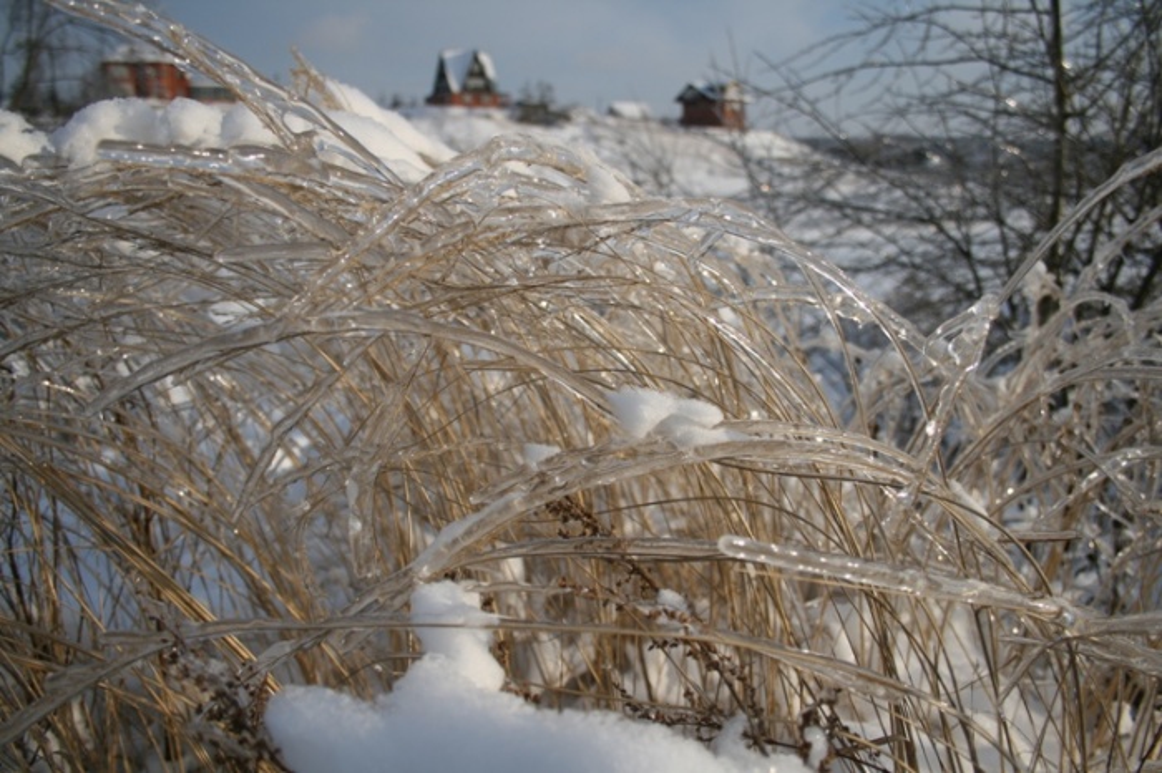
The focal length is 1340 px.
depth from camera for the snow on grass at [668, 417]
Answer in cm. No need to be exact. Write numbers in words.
eighty-four centimetres
